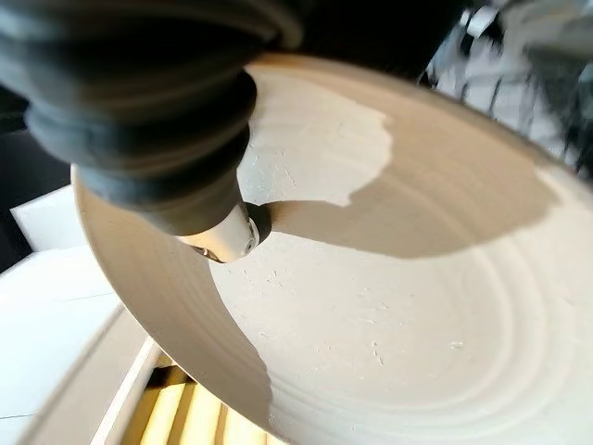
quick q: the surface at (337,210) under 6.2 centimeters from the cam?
no
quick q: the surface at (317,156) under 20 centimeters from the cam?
yes
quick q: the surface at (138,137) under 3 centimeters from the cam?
no
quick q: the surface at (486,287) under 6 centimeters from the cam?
no
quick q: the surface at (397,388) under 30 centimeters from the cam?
yes
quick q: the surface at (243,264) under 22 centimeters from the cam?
yes
